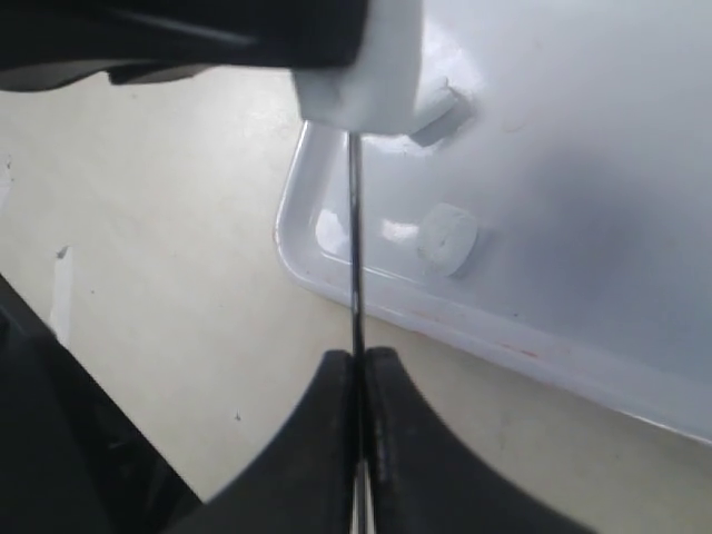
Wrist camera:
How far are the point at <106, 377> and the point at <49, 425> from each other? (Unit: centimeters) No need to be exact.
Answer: approx 10 cm
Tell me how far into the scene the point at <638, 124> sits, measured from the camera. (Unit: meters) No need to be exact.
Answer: Maybe 0.21 m.
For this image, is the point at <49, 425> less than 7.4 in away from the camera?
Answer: no
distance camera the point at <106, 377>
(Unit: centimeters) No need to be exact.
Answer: Its depth is about 35 cm.
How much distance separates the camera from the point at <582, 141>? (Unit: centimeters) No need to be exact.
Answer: It's roughly 22 cm from the lens.
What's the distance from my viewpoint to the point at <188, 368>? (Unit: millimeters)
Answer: It's 310 mm away.
